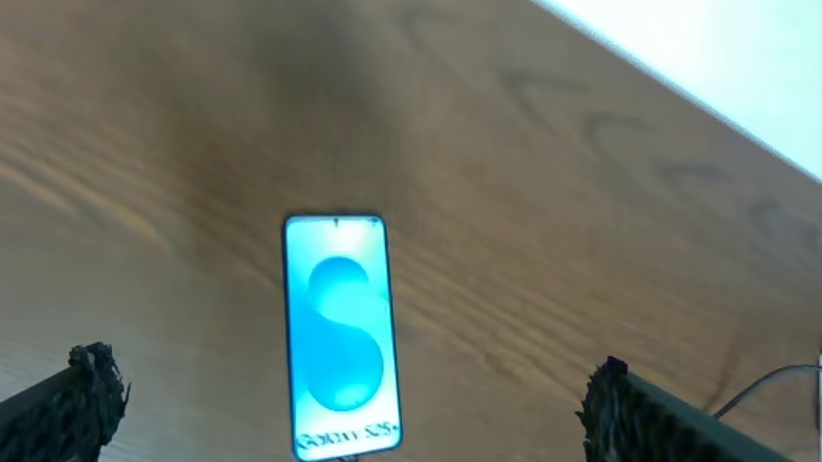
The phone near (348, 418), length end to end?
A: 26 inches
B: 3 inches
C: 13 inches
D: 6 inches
D

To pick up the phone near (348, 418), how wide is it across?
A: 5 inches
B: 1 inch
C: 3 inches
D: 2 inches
C

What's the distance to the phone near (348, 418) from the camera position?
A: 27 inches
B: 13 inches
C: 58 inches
B

